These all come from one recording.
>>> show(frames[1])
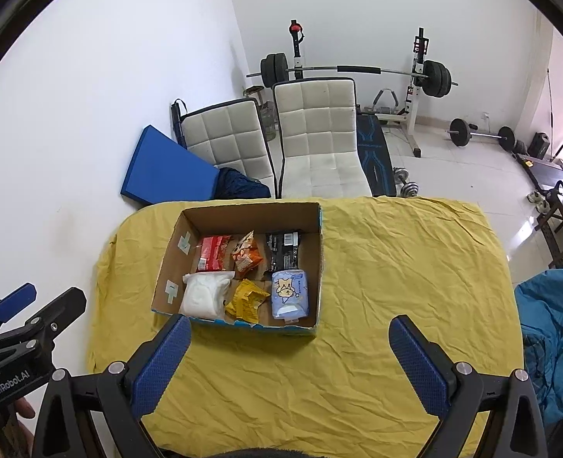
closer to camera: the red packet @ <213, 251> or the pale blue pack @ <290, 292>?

the pale blue pack

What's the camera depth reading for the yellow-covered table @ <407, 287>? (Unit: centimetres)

about 45.5 cm

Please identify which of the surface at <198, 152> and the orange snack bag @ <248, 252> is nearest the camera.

the orange snack bag @ <248, 252>

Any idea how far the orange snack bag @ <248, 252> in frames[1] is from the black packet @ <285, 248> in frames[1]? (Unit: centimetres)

about 8.2 cm

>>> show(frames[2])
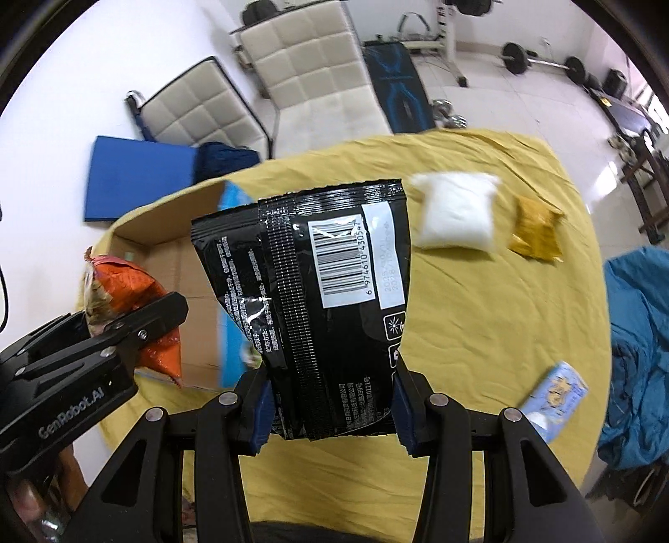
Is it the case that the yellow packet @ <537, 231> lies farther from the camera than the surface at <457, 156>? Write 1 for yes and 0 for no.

0

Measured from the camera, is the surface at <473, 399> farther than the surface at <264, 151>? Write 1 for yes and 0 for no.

0

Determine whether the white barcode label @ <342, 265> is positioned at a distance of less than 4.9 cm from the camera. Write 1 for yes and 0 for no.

0

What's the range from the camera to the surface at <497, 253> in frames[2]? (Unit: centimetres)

about 28.4 cm

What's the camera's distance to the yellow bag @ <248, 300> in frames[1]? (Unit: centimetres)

about 44.7 cm

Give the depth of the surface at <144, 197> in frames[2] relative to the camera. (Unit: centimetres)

about 63.6 cm

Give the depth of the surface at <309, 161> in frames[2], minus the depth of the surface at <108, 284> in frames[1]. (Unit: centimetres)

-17.5 cm

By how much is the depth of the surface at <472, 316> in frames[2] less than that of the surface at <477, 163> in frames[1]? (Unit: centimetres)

133.6 cm

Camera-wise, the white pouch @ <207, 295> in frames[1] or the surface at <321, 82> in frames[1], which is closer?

the white pouch @ <207, 295> in frames[1]

